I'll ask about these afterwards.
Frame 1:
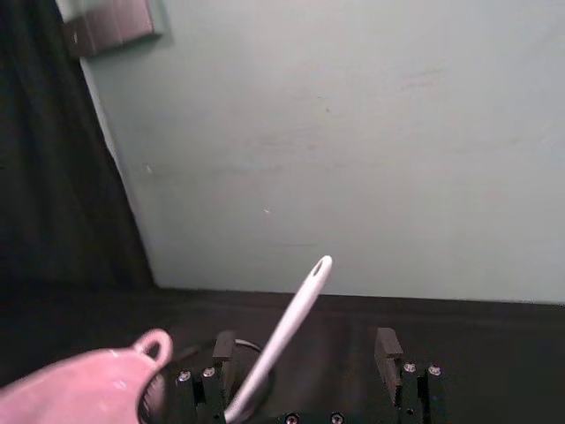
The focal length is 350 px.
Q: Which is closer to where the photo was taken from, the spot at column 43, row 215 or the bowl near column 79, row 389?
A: The bowl near column 79, row 389
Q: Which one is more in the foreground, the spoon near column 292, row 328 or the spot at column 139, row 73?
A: The spoon near column 292, row 328
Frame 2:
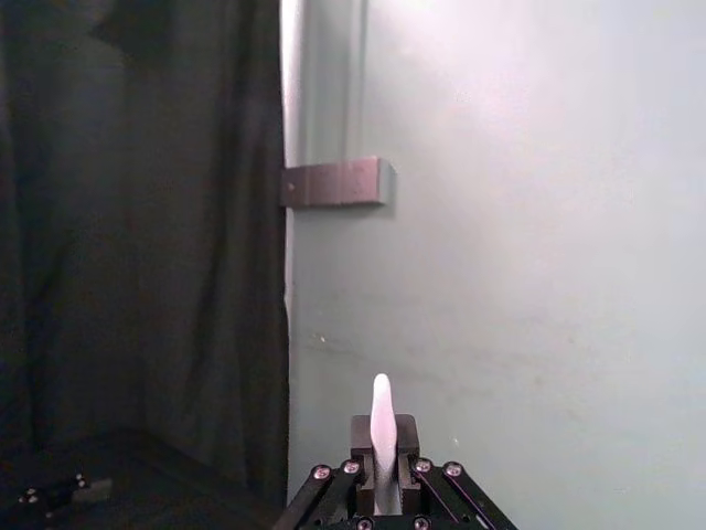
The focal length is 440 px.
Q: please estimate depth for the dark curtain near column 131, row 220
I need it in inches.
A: 33.7 in
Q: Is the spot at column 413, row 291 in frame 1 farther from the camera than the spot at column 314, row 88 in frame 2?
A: No
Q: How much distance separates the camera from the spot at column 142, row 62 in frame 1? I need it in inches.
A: 32.9 in
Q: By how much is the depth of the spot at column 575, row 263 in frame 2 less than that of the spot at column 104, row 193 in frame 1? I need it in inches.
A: 9.9 in
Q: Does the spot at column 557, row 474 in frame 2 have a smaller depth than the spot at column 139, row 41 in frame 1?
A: Yes
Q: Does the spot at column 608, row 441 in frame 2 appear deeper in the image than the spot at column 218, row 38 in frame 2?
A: No
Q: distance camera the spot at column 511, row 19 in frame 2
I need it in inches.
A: 28.5 in
